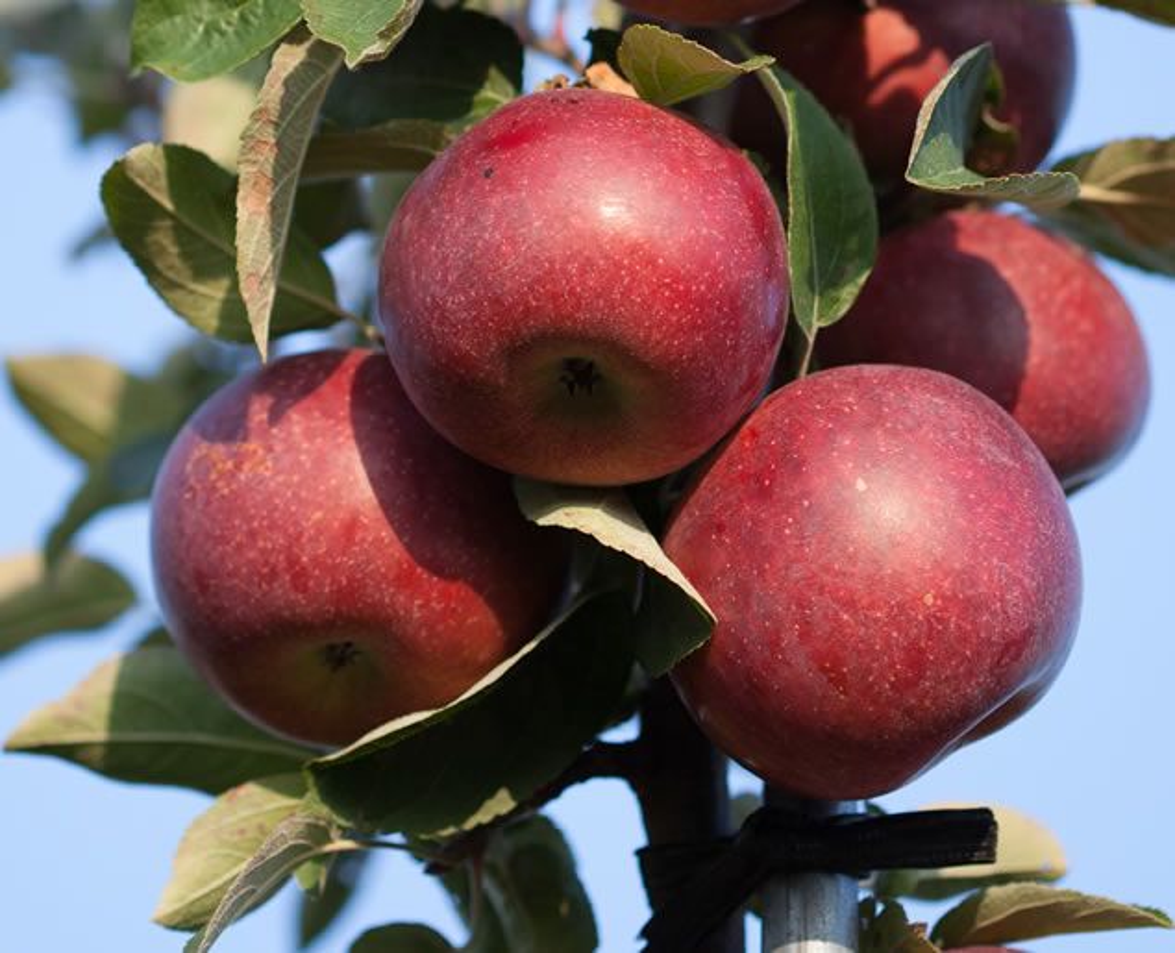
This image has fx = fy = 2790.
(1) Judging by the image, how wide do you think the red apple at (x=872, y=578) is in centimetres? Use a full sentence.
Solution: The real-world width of the red apple at (x=872, y=578) is close to 7.8 centimetres.
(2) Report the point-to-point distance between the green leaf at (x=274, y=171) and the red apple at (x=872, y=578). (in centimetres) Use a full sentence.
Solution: The segment joining the green leaf at (x=274, y=171) and the red apple at (x=872, y=578) has a length of 13.5 centimetres.
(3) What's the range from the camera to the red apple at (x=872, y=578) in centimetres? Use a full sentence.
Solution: Seen from the camera, the red apple at (x=872, y=578) lies at a depth of 48.0 centimetres.
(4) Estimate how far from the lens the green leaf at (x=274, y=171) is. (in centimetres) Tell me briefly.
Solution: The depth of the green leaf at (x=274, y=171) is 51.6 centimetres.
